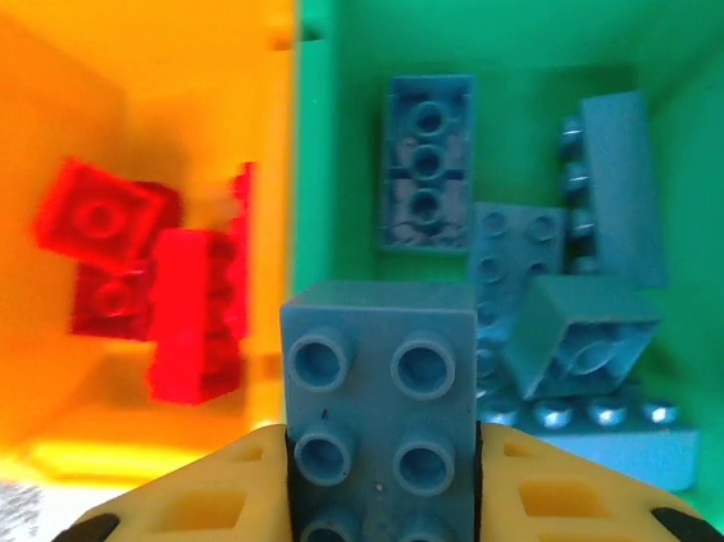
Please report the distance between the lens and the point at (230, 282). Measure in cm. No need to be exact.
Roughly 18 centimeters.

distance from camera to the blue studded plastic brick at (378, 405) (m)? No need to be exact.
Depth: 0.08 meters.

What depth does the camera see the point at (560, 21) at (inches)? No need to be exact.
The point at (560, 21) sits about 6 inches away.

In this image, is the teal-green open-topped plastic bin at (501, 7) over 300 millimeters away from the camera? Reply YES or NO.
NO.

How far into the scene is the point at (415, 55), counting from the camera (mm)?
Close to 184 millimeters.

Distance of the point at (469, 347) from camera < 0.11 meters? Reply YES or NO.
YES.

